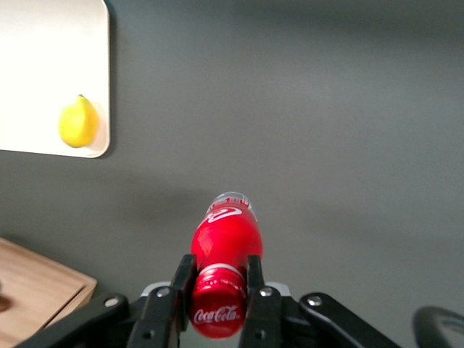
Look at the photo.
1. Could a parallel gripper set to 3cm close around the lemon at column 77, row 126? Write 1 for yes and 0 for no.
0
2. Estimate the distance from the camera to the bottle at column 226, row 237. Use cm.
16.2cm
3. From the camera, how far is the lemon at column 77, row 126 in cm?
43.3cm
